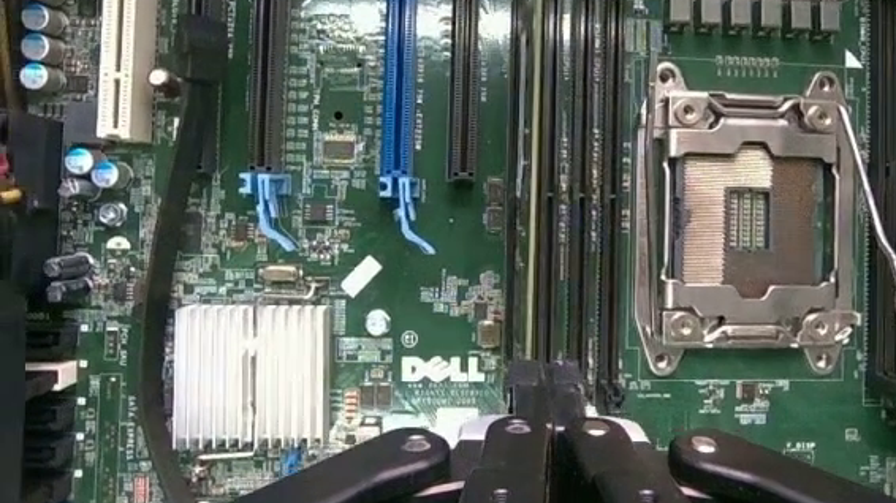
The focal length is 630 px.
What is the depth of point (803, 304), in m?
0.205
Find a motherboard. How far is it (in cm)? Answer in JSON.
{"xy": [437, 90], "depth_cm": 20.2}
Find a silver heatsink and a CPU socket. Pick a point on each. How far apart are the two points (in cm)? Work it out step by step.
Silver heatsink: at (250, 364), depth ≈ 18.7 cm
CPU socket: at (744, 209), depth ≈ 20.7 cm
Gap across the image ≈ 16.3 cm
Depth gap = 20.7 − 18.7 = 2.0 cm
Straight-line distance = √(gap across the image² + depth gap²) = √(16.3² + 2.0²) = 16.4 cm
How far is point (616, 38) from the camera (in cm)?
20.5
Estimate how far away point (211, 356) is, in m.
0.185
